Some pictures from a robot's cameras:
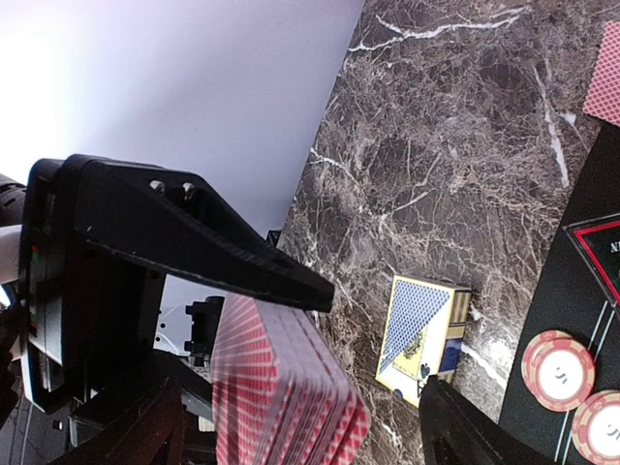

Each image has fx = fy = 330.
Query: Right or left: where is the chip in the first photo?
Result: right
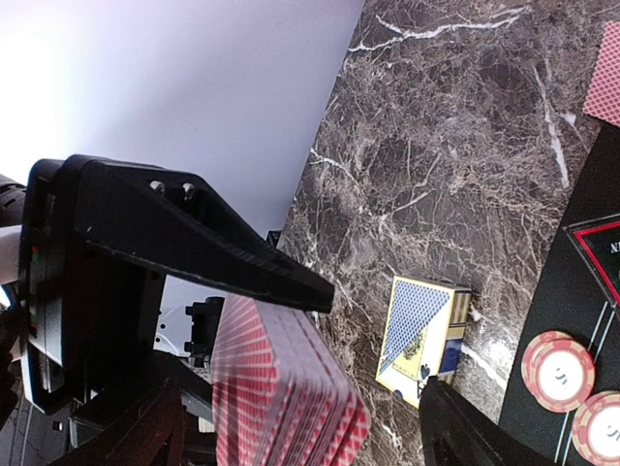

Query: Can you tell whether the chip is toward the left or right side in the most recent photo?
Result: right
